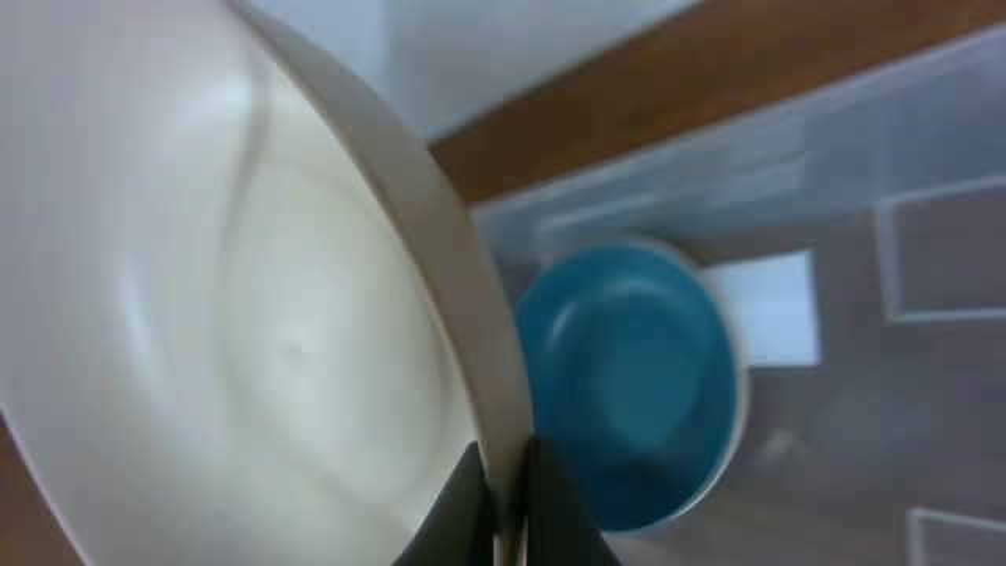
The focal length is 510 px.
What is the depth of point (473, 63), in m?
0.519
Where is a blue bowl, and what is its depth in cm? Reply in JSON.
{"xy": [637, 378], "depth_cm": 39.2}
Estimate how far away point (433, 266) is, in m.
0.077
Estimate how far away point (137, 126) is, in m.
0.145
